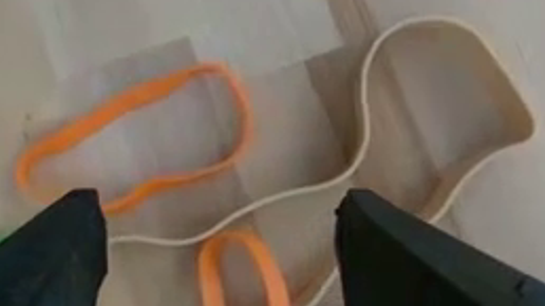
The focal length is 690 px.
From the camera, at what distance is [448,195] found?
0.674 feet

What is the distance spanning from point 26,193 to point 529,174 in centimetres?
15.2

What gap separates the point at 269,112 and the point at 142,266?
0.061 metres

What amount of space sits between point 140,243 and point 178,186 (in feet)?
0.070

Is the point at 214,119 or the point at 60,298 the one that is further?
the point at 214,119

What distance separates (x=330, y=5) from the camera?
0.214 metres

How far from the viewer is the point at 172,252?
0.212 meters

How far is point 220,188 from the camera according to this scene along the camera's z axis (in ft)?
0.696

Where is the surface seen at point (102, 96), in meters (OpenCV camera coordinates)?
(-0.054, -0.018, 0.210)

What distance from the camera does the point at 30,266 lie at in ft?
0.241

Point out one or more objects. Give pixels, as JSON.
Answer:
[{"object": "long tan band", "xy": [446, 123]}]

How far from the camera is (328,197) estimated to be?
0.702ft

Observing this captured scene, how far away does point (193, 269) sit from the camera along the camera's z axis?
211mm

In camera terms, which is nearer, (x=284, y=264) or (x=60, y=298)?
(x=60, y=298)

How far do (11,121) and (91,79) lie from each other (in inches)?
1.15

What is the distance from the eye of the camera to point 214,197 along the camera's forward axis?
0.212 meters

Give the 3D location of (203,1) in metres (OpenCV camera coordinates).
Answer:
(-0.022, -0.048, 0.212)
